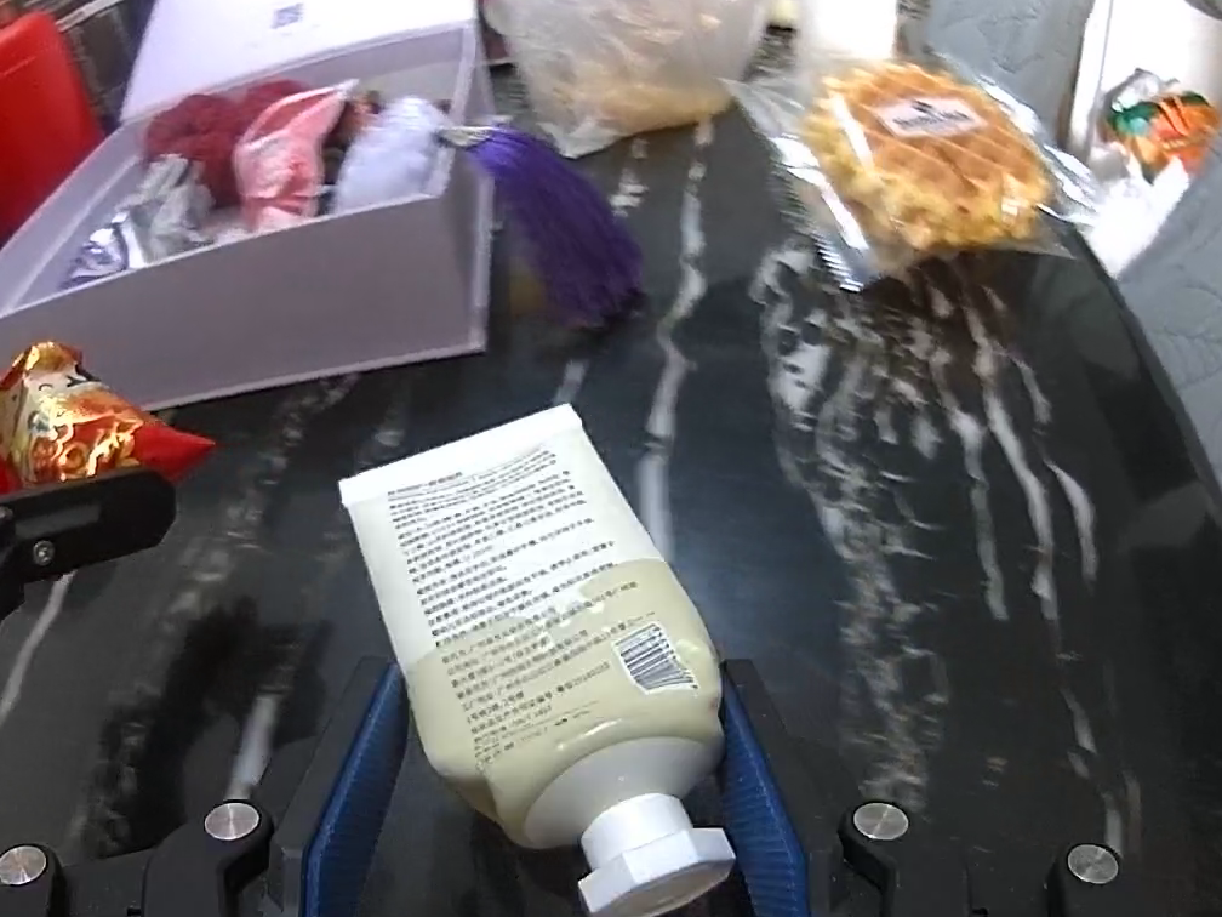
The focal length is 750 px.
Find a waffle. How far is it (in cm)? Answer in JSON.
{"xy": [919, 151], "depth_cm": 21.3}
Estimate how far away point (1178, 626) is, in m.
0.14
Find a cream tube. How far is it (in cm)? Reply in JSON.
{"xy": [561, 670], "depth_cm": 10.9}
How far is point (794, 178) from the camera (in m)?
0.23
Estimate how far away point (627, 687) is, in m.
0.10
